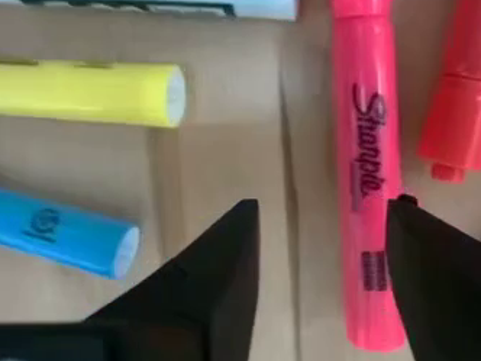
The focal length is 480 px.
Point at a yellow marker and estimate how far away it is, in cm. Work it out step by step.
Pixel: (106, 93)
Edges: (4, 114), (6, 61)
Apparent span = sqrt((6 - 4)**2 + (114 - 61)**2) = 53 px
Actual span ~ 1.5 cm
Distance = focal length * actual span / apparent span = 480 * 1.5 / 53 = 13.6 cm
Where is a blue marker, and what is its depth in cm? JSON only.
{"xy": [90, 241], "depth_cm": 14.3}
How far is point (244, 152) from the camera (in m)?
0.15
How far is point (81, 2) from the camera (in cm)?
13.3
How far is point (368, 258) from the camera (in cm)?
13.2
